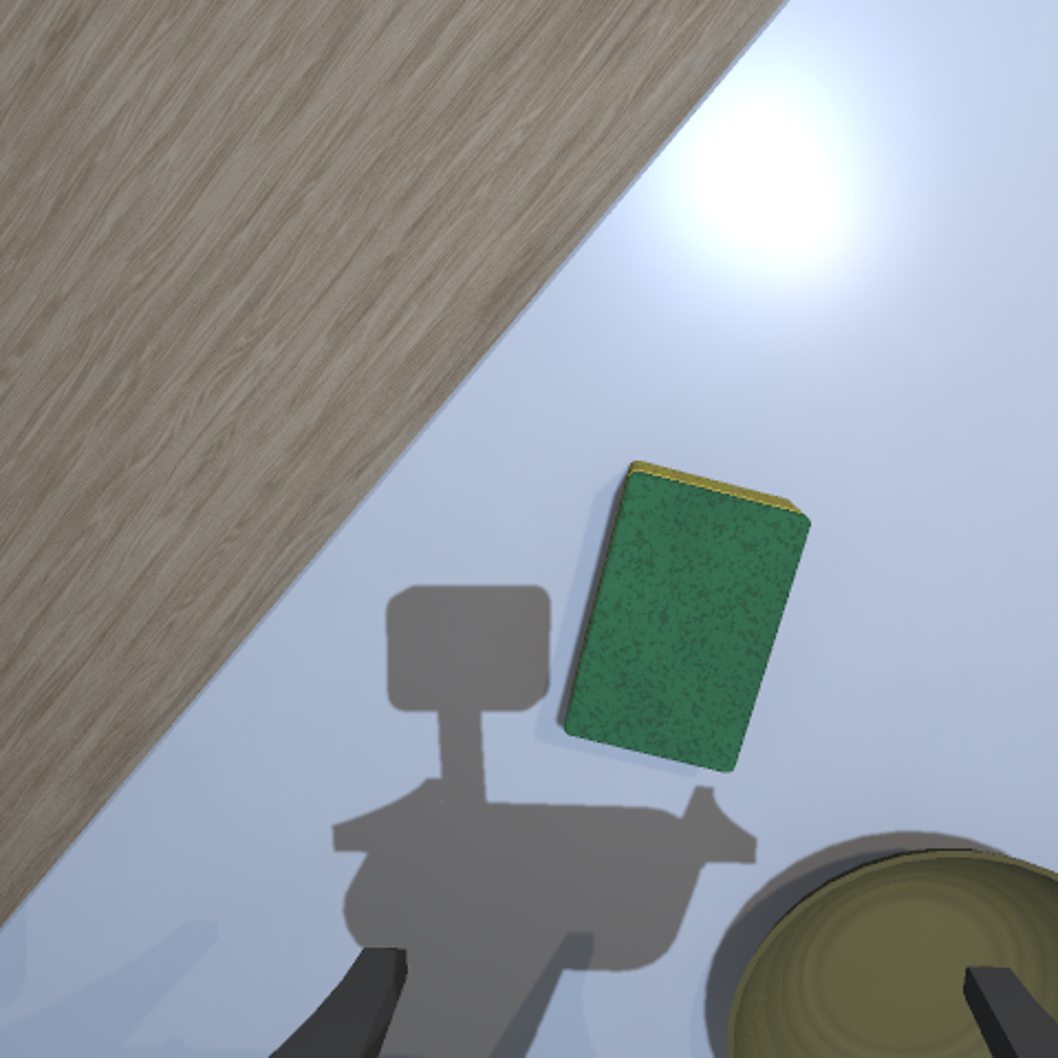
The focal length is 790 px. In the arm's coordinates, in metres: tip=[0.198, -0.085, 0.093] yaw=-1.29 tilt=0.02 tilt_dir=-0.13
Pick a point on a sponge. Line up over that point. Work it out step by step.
Sponge: at (684, 616)
Going straight down, the gripper lands at: (659, 634)
Error right in the image ≈ 0.009 m
Error up in the image ≈ 0.008 m
Image right, in the arm's axes = (cos(yaw), sin(yaw)) = (cos(-1.29), sin(-1.29)) = (0.277, -0.961)
Image up, in the arm's axes = (-sin(yaw), cos(yaw)) = (0.961, 0.277)
Move = error right * image right + error up * image up = 0.009 * (0.277, -0.961) + 0.008 * (0.961, 0.277) = (0.010, -0.006) m
Target = tip + move = (0.198, -0.085) + (0.010, -0.006) = (0.208, -0.091) m
Length of the move = sqrt(0.010^2 + (-0.006)^2) = 0.012 m
Lined up already (within 0.02 m)? 0.012 < 0.02, so yes
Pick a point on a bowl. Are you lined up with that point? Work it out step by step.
Bowl: at (915, 953)
Going straight down, the gripper lands at: (659, 634)
Error right in the image ≈ 0.126 m
Error up in the image ≈ -0.166 m
Image right, in the arm's axes = (cos(yaw), sin(yaw)) = (cos(-1.29), sin(-1.29)) = (0.277, -0.961)
Image up, in the arm's axes = (-sin(yaw), cos(yaw)) = (0.961, 0.277)
Move = error right * image right + error up * image up = 0.126 * (0.277, -0.961) + (-0.166) * (0.961, 0.277) = (-0.125, -0.167) m
Target = tip + move = (0.198, -0.085) + (-0.125, -0.167) = (0.073, -0.252) m
Length of the move = sqrt((-0.125)^2 + (-0.167)^2) = 0.209 m
Lined up (within 0.02 m)? 0.209 >= 0.02, so no
